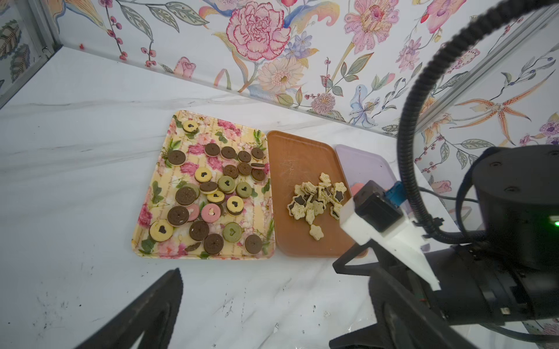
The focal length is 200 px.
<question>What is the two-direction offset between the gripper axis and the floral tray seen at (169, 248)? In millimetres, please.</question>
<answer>left by 159 millimetres, then down by 139 millimetres</answer>
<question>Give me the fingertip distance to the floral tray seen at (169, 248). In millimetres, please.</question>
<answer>roughly 257 millimetres</answer>
